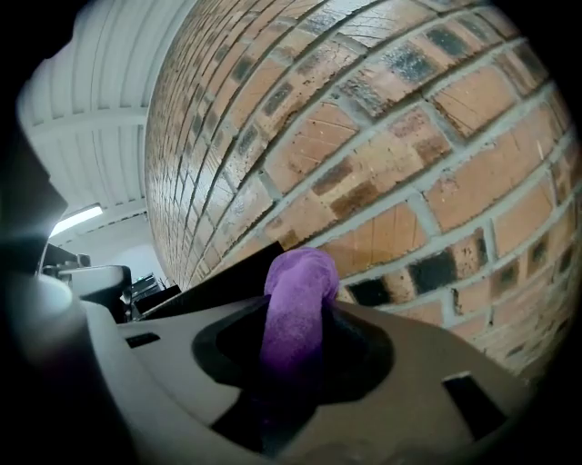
camera depth of the cloth at [297, 305] (mm) = 87
pixel [391, 263] to the cloth at [297, 305] straight line (mm) = 104
camera range to pixel [213, 242] (mm) = 313
measured depth of pixel [395, 238] (mm) = 111
measured distance pixel [395, 238] to pixel [275, 237] (mm) = 144
distance from camera to pixel [275, 237] (mm) = 191
